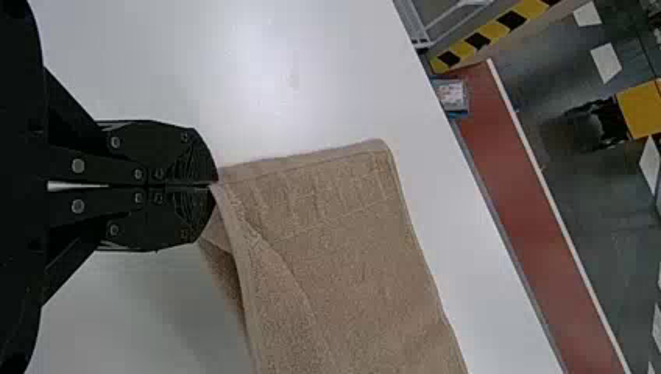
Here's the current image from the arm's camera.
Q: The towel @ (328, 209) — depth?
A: About 320 millimetres from the camera.
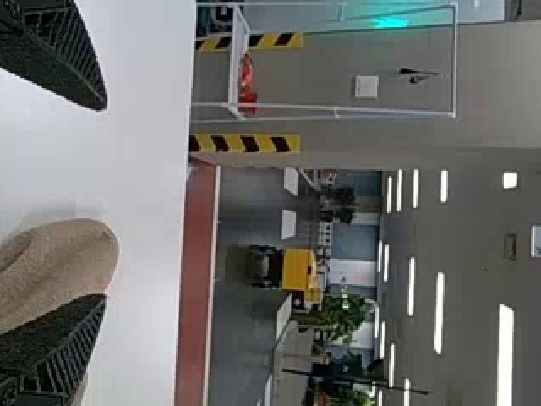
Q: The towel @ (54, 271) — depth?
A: About 315 millimetres from the camera.
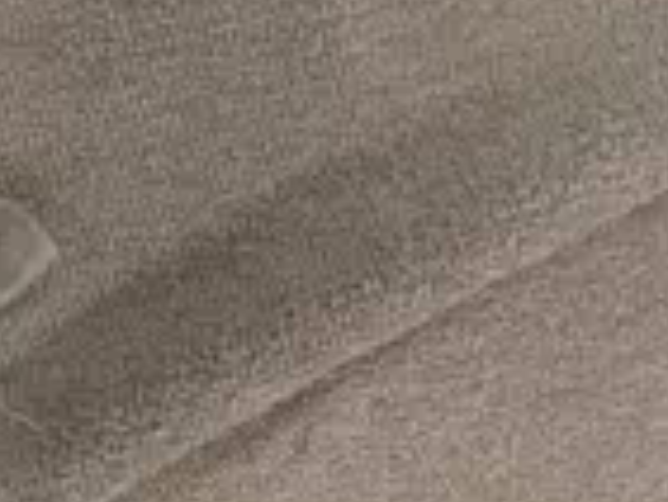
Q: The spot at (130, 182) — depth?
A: About 237 millimetres from the camera.
